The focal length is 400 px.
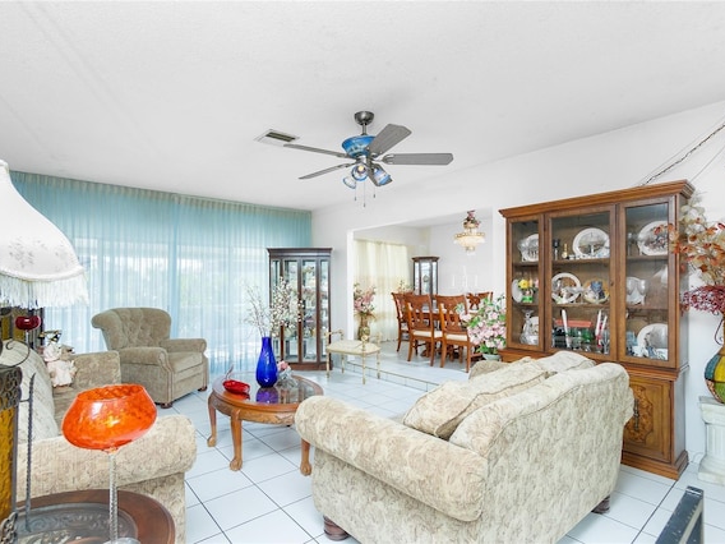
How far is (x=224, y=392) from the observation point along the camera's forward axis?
116 inches

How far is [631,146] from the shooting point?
127 inches

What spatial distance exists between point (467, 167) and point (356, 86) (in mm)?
2137

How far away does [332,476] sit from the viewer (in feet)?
6.41

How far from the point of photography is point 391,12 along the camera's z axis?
180 centimetres

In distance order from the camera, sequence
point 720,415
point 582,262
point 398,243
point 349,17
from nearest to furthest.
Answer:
point 349,17, point 720,415, point 582,262, point 398,243

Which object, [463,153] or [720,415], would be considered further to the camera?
[463,153]

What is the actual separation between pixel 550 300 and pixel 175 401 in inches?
150

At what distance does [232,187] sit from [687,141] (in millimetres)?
4383

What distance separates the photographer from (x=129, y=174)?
4285mm

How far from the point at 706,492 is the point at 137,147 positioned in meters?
4.85

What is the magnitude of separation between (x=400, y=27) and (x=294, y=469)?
9.03 ft

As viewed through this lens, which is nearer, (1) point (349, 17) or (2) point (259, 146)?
(1) point (349, 17)

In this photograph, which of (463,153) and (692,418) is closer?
(692,418)

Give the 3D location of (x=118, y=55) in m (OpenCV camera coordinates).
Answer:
(-1.28, -1.13, 2.05)

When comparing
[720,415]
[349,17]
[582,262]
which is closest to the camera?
[349,17]

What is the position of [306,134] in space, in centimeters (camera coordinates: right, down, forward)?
(-45, -110, 322)

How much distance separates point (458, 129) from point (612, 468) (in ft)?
8.09

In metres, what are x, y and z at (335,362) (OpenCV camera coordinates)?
(-0.42, 1.33, 5.95)

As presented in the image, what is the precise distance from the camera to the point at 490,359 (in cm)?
378

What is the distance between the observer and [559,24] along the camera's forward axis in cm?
194

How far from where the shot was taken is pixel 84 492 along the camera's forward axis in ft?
3.99

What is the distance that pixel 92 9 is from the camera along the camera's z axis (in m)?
1.70
